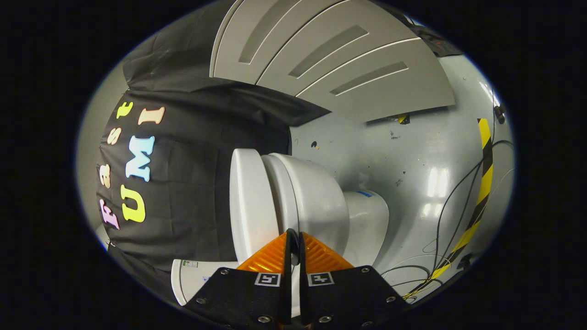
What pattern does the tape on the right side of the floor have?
Diagonal warning stripes
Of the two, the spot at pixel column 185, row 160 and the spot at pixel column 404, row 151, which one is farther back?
The spot at pixel column 185, row 160
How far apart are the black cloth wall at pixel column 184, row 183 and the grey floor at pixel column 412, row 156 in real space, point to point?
107.9 centimetres
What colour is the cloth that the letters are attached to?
The cloth behind the letters is black.
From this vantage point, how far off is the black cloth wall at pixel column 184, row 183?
73.9 centimetres
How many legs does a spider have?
Eight legs
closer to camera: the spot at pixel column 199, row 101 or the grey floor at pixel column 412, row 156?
The grey floor at pixel column 412, row 156
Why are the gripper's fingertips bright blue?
They aren't blue; the gripper's fingertips are orange.
